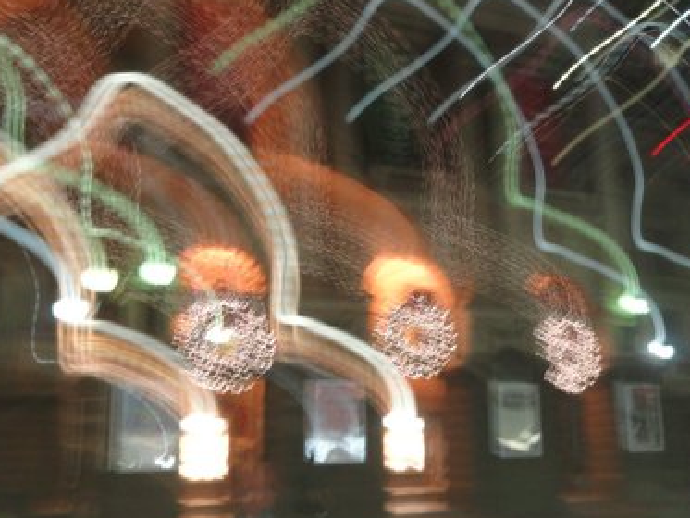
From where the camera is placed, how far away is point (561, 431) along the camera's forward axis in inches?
844

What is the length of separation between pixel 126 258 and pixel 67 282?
1952 mm

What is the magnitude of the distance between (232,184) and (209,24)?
3.04 meters

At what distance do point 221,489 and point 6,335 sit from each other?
4.67 metres

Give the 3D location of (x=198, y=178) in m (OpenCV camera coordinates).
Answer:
(-2.52, -1.41, 17.21)

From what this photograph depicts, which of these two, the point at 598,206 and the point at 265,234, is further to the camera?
the point at 598,206

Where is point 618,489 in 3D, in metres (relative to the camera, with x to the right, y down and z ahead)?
(6.27, 5.29, 21.52)

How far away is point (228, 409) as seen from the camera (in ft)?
59.4

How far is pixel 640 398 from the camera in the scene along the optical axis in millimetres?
22401

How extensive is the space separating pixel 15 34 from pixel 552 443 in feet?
44.9

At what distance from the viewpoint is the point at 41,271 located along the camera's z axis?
17.9 metres

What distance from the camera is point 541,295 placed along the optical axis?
68.9ft

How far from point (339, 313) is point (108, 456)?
4.98 metres

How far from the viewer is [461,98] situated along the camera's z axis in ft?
69.7

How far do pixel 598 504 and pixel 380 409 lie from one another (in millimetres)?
5518

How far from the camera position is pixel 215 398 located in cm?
1752

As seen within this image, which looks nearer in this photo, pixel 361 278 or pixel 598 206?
pixel 361 278

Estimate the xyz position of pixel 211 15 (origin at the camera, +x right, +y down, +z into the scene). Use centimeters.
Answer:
(-231, -428, 1723)

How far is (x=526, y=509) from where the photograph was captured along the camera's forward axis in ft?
66.1

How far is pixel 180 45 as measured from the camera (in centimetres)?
1729
